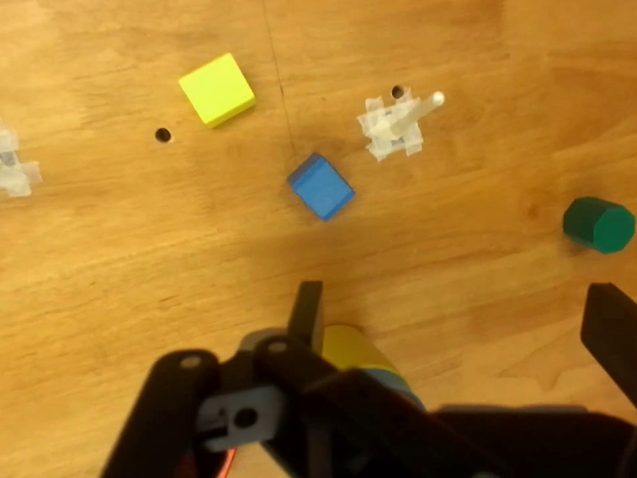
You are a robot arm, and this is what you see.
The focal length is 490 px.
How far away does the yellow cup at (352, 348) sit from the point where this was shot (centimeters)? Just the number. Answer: 34
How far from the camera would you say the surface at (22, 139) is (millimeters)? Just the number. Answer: 307
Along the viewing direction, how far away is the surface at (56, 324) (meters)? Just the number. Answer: 0.34
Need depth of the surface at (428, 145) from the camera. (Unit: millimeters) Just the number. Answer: 353
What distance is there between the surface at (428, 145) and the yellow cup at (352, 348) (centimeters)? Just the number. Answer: 16
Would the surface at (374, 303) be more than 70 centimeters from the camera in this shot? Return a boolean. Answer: False
